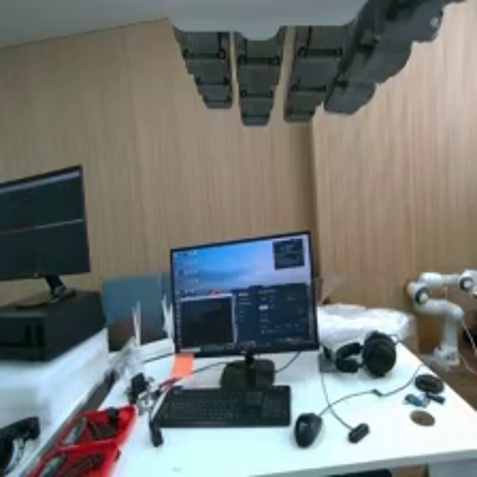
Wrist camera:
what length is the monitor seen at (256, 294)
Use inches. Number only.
21.3
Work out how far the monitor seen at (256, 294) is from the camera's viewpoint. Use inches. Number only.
42.7
